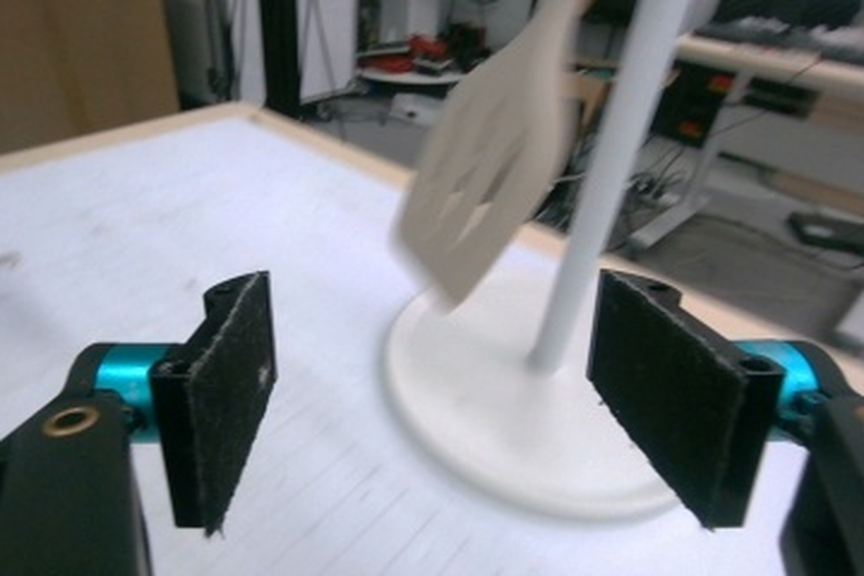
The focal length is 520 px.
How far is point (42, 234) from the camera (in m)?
0.456
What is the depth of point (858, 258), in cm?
172.2
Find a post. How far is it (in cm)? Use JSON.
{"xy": [606, 181], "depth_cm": 25.8}
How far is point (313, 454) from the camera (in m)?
0.289
